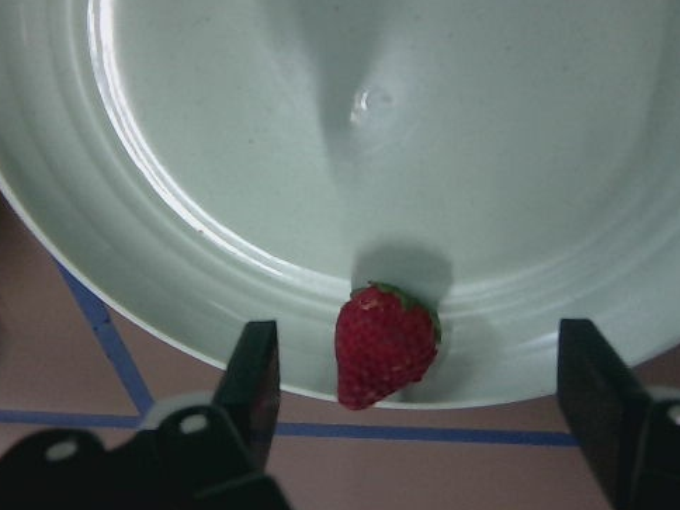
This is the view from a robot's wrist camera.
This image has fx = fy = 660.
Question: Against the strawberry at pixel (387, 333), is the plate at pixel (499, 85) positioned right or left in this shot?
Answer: Right

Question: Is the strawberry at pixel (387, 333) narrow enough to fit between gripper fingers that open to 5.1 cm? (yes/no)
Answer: Yes

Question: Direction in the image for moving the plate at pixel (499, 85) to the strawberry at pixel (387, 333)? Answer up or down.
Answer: Down

